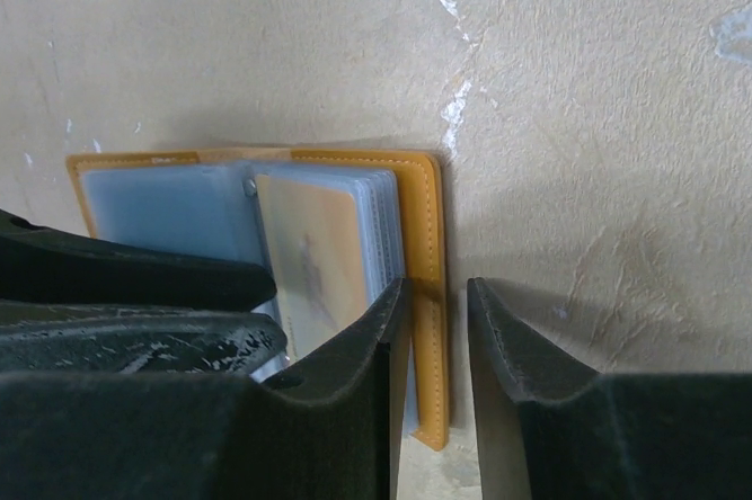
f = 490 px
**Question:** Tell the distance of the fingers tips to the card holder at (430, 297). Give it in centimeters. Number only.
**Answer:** 0.6

